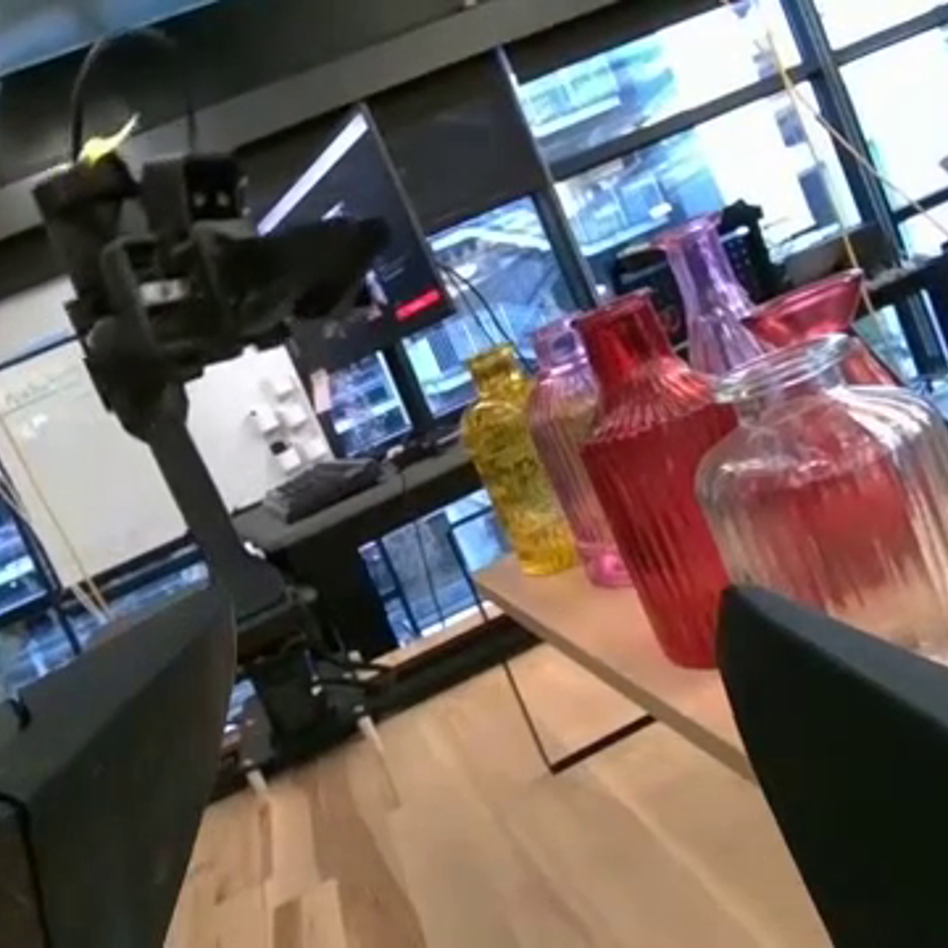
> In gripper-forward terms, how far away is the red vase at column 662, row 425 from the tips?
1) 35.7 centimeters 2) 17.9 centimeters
2
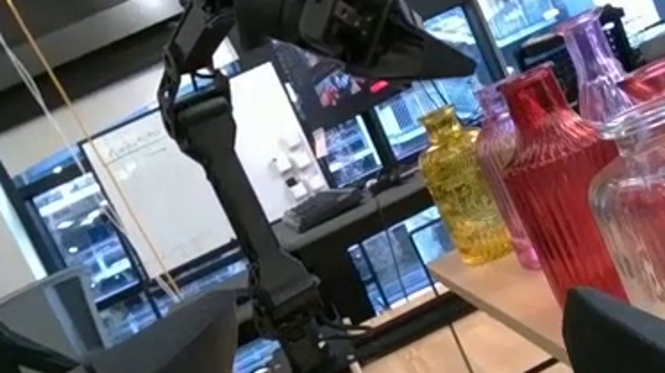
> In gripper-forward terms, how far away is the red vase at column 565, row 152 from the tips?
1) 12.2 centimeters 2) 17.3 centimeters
2
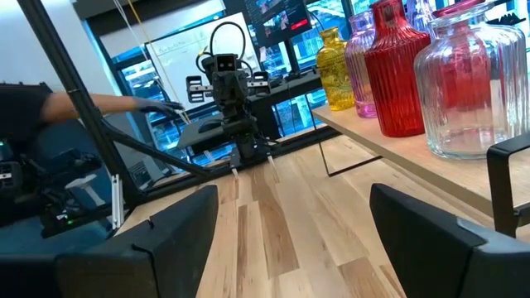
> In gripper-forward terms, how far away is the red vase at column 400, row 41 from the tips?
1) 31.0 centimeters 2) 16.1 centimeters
2
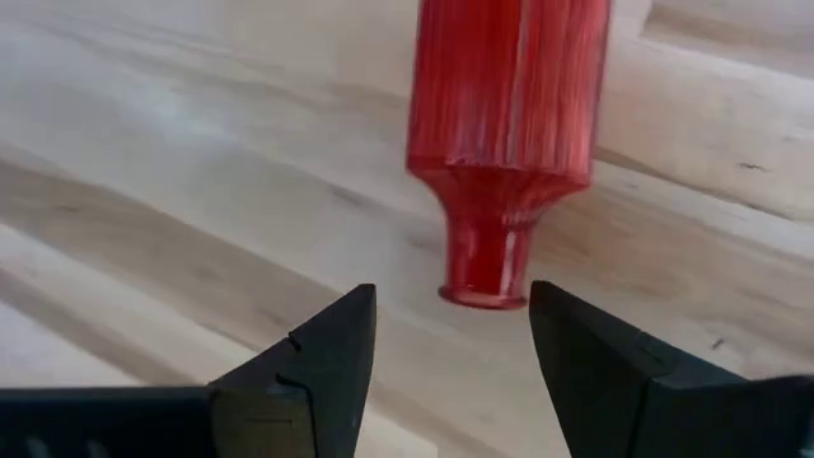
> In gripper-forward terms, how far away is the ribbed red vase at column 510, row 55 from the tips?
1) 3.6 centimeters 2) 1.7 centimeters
2
